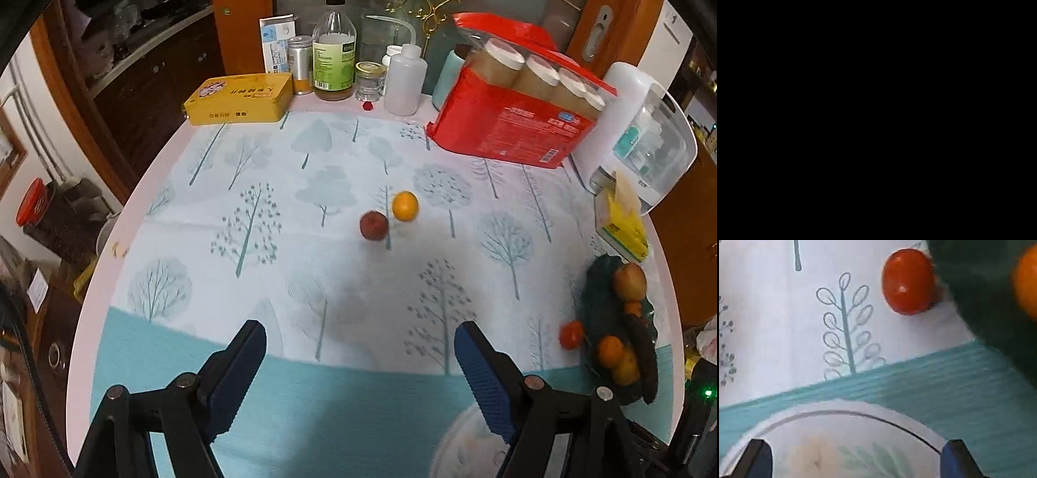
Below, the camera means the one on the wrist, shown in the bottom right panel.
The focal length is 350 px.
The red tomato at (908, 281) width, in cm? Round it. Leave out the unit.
3
